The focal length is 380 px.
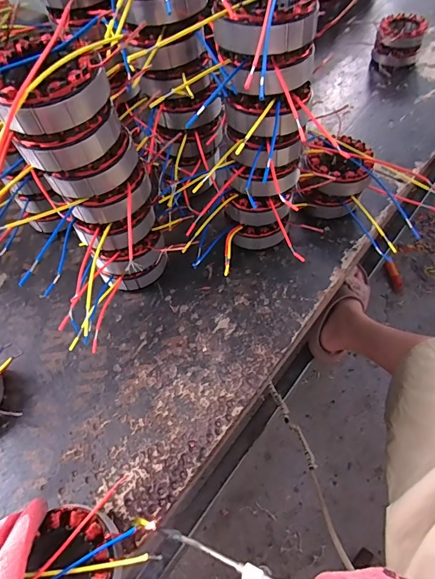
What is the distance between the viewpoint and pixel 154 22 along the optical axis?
367mm

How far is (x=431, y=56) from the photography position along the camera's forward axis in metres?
0.729

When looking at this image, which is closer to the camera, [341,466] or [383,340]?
[383,340]

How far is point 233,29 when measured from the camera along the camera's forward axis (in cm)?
30.4

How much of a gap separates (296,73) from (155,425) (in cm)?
36.6

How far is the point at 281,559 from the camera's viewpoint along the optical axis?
768mm

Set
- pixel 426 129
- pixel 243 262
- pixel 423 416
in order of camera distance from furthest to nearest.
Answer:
pixel 426 129, pixel 423 416, pixel 243 262

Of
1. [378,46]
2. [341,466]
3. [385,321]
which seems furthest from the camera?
[385,321]

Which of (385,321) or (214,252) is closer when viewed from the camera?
(214,252)

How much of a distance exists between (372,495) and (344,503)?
0.066 m

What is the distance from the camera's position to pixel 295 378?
81.2 centimetres

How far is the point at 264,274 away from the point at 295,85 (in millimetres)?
216

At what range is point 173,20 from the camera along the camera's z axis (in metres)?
0.372

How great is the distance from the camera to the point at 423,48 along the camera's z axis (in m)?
0.741

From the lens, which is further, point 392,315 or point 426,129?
point 392,315

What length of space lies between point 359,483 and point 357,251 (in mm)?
600

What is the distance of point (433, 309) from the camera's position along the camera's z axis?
3.322 feet

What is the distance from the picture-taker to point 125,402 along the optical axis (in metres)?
0.402

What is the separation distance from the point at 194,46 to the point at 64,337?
0.355 metres

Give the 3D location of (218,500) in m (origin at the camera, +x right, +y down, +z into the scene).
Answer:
(0.002, 0.455, 0.822)

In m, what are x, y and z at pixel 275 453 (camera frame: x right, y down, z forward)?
(0.134, 0.377, 0.871)

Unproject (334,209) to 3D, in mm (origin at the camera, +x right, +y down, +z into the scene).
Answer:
(154, -106, 495)

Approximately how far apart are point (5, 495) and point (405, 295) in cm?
101.1
